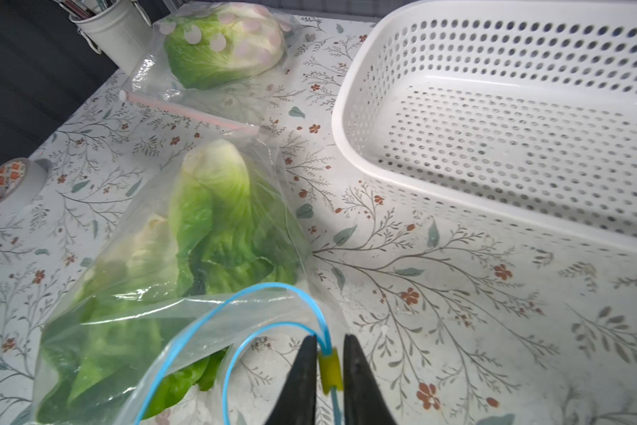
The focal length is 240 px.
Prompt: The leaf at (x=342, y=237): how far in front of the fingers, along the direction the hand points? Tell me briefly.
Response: About 6.8 inches.

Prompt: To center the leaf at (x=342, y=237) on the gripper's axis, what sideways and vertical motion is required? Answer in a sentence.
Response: Move 0.3 inches to the right and 2.3 inches down.

